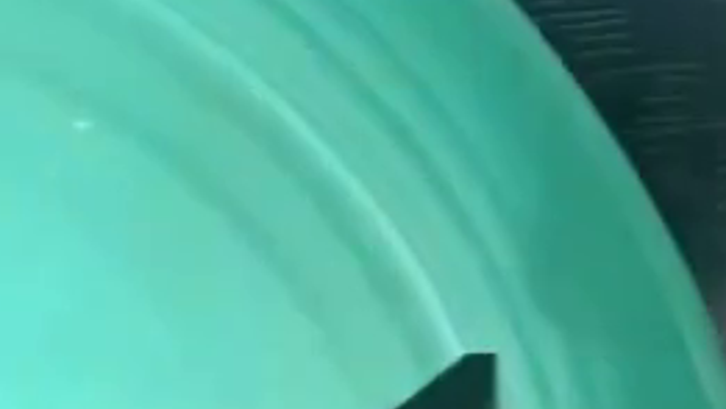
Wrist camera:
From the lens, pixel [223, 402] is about 0.150 meters away.
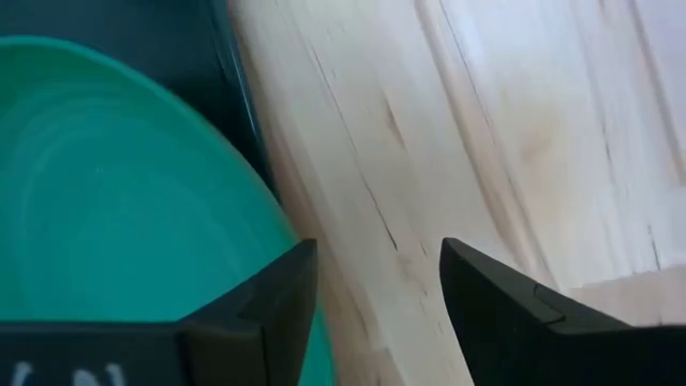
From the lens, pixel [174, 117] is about 0.176 meters away.
